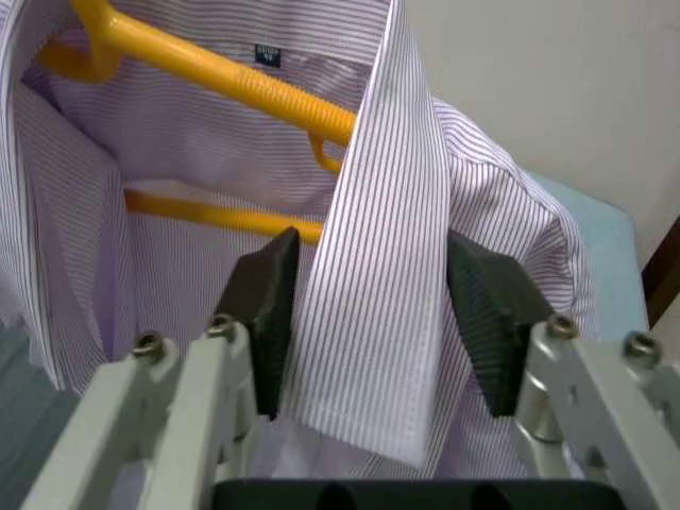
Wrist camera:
Operator: What's the camera's distance to the point at (374, 176), in inches?
Robot: about 5.0 inches
Operator: For this image, determine the depth of the point at (386, 177). (Unit: inches)
Robot: about 5.1 inches
Operator: Does the point at (385, 199) sit beyond the 11 inches mark from the camera? (yes/no)
Robot: no
Operator: Compute the norm of the vector from the point at (374, 176) to the point at (386, 177). (Unit: inches)
Robot: about 0.2 inches
